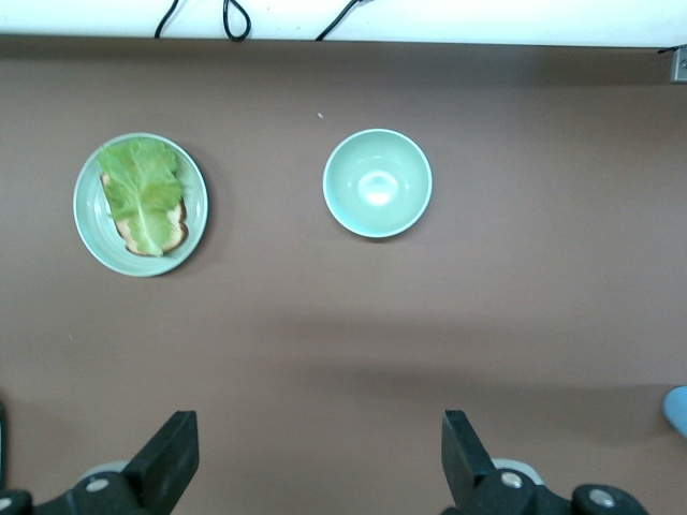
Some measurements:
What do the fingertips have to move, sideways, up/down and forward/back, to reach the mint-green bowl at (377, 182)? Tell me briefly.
5.0 centimeters to the right, 13.3 centimeters up and 40.8 centimeters forward in the hand's frame.
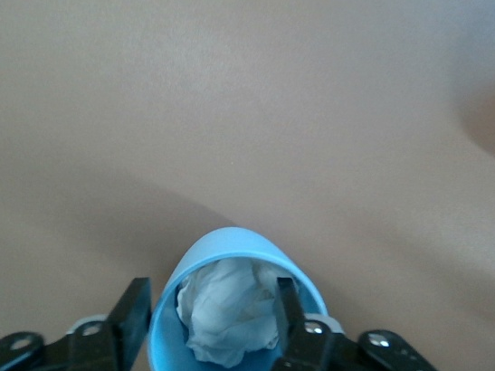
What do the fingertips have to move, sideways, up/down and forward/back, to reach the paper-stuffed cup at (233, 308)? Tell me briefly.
0.9 centimeters to the right, 1.6 centimeters down and 1.8 centimeters forward in the hand's frame.
